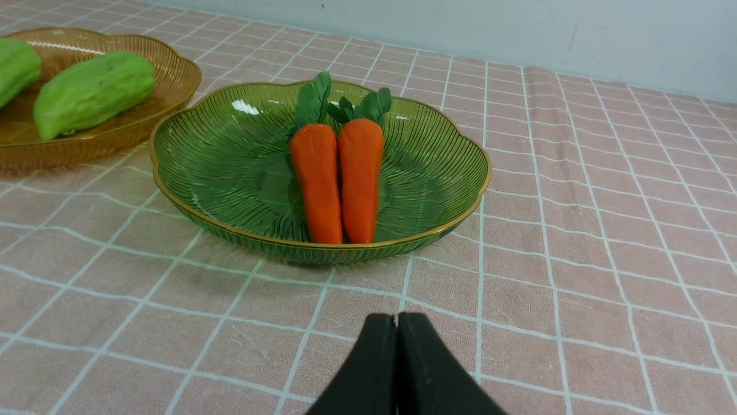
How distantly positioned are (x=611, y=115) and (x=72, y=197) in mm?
551

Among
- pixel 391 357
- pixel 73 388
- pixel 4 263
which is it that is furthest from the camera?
pixel 4 263

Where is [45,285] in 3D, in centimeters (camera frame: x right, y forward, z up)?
(-19.1, 30.0, -3.9)

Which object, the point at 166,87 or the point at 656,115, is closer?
the point at 166,87

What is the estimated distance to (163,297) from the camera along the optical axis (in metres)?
0.30

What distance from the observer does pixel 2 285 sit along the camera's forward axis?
11.65 inches

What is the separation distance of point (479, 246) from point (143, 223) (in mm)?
233

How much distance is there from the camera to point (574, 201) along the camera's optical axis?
0.44 meters

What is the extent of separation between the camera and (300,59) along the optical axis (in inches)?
25.23

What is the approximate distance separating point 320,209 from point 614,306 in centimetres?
20.2

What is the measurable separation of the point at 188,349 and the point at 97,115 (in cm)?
26.0

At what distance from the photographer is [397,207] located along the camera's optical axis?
40.4 cm

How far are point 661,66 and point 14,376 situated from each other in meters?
0.75

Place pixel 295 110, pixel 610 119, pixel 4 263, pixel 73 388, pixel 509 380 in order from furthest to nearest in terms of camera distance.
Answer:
1. pixel 610 119
2. pixel 295 110
3. pixel 4 263
4. pixel 509 380
5. pixel 73 388

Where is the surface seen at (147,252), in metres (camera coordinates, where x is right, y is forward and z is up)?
(-0.147, 0.332, -0.023)

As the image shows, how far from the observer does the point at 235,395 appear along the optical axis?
254 mm

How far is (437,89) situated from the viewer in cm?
61.9

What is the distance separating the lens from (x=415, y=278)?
33.7 centimetres

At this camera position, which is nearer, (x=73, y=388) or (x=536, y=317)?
(x=73, y=388)

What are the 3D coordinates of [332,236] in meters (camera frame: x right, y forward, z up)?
(-0.030, 0.333, -0.012)

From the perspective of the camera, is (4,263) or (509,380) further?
(4,263)

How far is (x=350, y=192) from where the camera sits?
14.39 inches

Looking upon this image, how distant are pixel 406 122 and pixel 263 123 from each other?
126 millimetres
